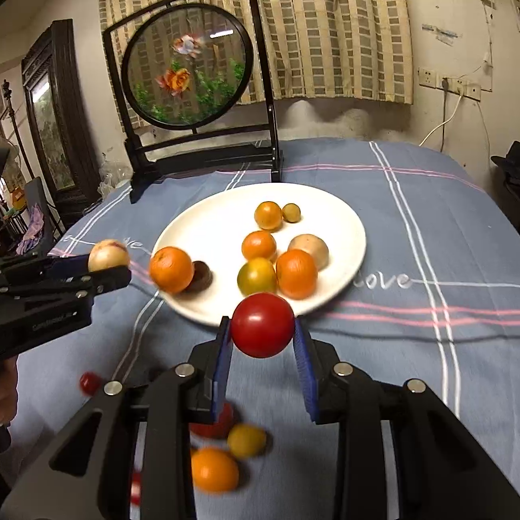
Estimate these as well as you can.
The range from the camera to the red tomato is 106 mm.
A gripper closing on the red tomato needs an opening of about 30 mm.
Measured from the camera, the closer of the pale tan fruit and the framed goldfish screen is the pale tan fruit.
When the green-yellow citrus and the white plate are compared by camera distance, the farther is the white plate.
